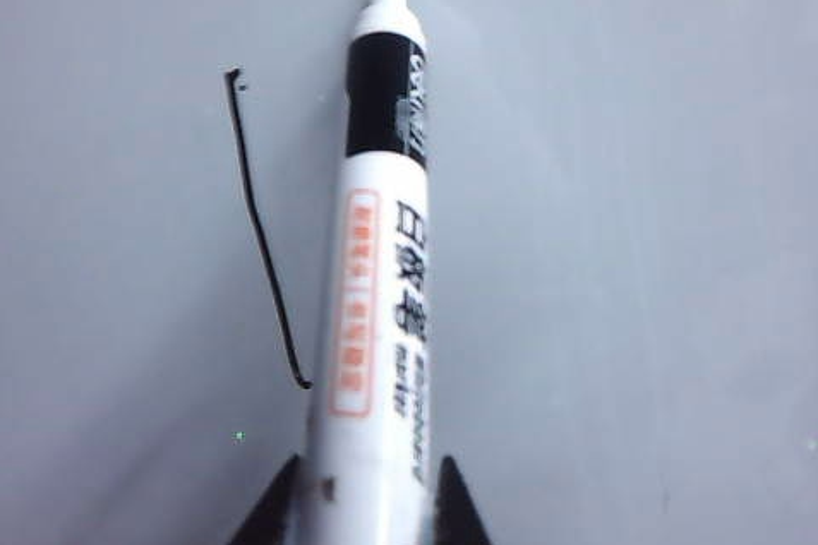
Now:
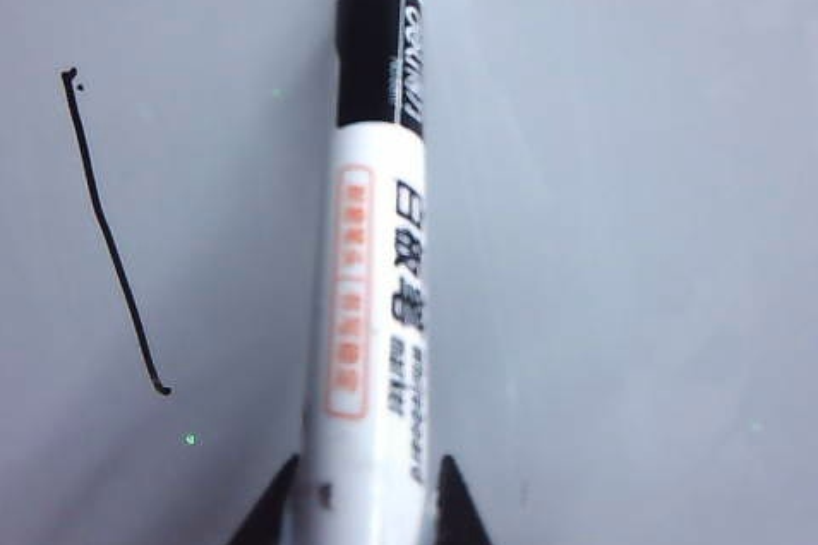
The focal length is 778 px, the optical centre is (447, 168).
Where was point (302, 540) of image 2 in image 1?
on the gripper
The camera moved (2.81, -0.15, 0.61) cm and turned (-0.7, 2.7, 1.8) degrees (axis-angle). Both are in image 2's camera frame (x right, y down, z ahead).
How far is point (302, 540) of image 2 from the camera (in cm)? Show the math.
In image 1: it moves with the camera, so can't triangulate
Estimated depth ≈ 8.0 cm
